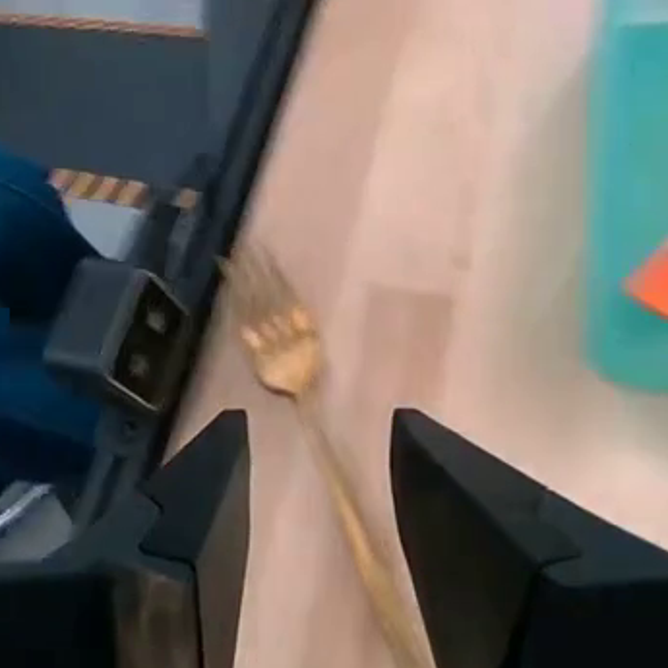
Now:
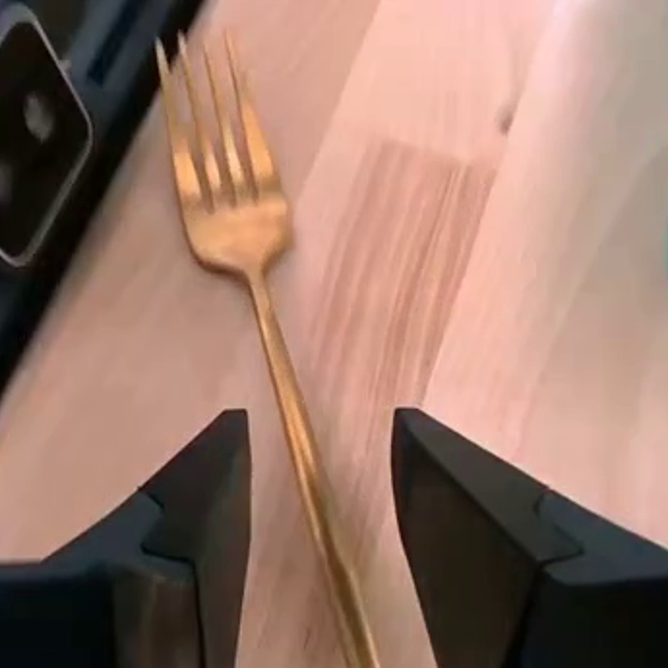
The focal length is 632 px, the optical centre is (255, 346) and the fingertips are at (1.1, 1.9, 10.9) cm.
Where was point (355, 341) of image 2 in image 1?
[372, 426]
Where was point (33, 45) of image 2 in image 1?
[149, 285]
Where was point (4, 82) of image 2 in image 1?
[137, 311]
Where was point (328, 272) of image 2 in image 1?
[350, 383]
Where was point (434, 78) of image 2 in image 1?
[404, 239]
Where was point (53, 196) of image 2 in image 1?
[167, 359]
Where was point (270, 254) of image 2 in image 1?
[310, 377]
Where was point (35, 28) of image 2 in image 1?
[149, 275]
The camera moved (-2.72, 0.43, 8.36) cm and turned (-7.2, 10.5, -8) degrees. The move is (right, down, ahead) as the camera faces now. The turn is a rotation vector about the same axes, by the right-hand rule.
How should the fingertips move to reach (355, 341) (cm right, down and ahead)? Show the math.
Same point in image 1: (372, 426)
Lens distortion: small
Without the rotation = (372, 426) rotated by (7.2, -10.5, 8) degrees = (248, 353)
Shift in x = 248 - 355 = -107 px
Pixels from centre = 248 - 255 = -7 px
Depth = (focal length * move right - pixels from centre * move ahead) / shift = (632 * (-2.72) - (-7) * 8.36) / (-107) = (-1719.04 - (-58.52)) / (-107) = -1660.52 / (-107) = 15.5 cm
Right of the camera = (x - centre x) * depth / focal length = (355 - 255) * 15.5 / 632 = 2.5 cm
Down from the camera = (y - centre y) * depth / focal length = (341 - 346) * 15.5 / 632 = -0.1 cm
Offset = (right, down, depth) - fingertips = (2.5, -0.1, 15.5) - (1.1, 1.9, 10.9) = (1.4, -2.0, 4.6) cm
Between the fingers? no
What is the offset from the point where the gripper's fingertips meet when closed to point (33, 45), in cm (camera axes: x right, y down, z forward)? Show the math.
Same point in image 1: (149, 285)
Lens distortion: small
Without the rotation = (149, 285) rotated by (7.2, -10.5, 8) degrees = (37, 175)
Shift in y = 175 - 45 = 130 px
Pixels from centre = 175 - 346 = -171 px
Depth = (focal length * move down - pixels from centre * move ahead) / shift = (632 * 0.43 - (-171) * 8.36) / 130 = (271.76 - (-1429.56)) / 130 = 1701.32 / 130 = 13.1 cm
Right of the camera = (x - centre x) * depth / focal length = (33 - 255) * 13.1 / 632 = -4.6 cm
Down from the camera = (y - centre y) * depth / focal length = (45 - 346) * 13.1 / 632 = -6.2 cm
Offset = (right, down, depth) - fingertips = (-4.6, -6.2, 13.1) - (1.1, 1.9, 10.9) = (-5.7, -8.1, 2.2) cm
Between the fingers? no
